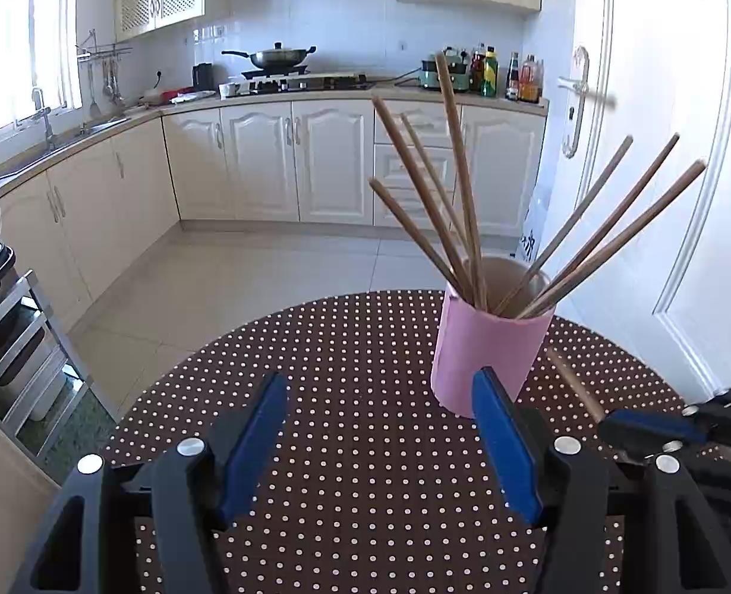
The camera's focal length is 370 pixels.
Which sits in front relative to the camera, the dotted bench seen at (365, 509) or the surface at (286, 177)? Going with the dotted bench seen at (365, 509).
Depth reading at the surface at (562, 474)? Approximately 0.067 m.
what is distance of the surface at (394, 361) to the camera The depth is 0.339 m.
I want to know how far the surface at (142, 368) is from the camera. Roughly 1.188 m from the viewpoint.
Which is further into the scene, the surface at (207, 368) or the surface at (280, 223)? the surface at (280, 223)
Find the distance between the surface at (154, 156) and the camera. Around 1.672 m.
